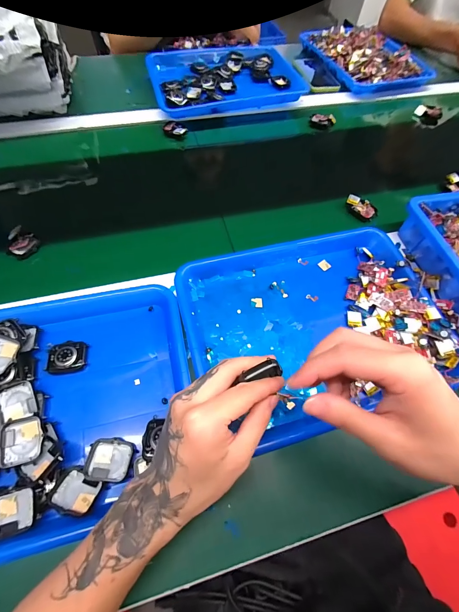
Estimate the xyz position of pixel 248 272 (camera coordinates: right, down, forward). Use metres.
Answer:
(0.028, -0.050, 0.411)

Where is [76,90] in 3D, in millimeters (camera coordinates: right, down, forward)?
(-344, -484, 627)

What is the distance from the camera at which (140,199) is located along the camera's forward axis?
999 mm

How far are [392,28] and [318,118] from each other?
1.793 ft

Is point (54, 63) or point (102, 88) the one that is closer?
point (54, 63)

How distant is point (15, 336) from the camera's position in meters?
0.327

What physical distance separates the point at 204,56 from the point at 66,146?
0.396 m

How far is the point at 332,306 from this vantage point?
39.3 centimetres

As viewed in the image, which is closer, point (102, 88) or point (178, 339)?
point (178, 339)

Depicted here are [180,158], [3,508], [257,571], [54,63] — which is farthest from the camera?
[180,158]

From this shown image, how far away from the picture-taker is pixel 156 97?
572 millimetres

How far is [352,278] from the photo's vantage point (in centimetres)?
41.0

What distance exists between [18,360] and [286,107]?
0.725 metres

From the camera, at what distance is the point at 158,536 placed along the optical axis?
0.197 metres

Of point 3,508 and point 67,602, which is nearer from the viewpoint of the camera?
point 67,602

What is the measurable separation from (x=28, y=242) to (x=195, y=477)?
15.96 inches

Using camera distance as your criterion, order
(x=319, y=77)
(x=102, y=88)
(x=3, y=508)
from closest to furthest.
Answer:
(x=3, y=508)
(x=102, y=88)
(x=319, y=77)

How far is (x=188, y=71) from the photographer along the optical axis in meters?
0.654

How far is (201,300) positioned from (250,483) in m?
0.226

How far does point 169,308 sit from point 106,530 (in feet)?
0.729

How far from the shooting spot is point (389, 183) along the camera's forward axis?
4.146 ft

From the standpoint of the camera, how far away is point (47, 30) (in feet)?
1.638

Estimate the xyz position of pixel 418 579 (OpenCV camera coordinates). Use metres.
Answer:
(0.259, 0.374, 0.382)
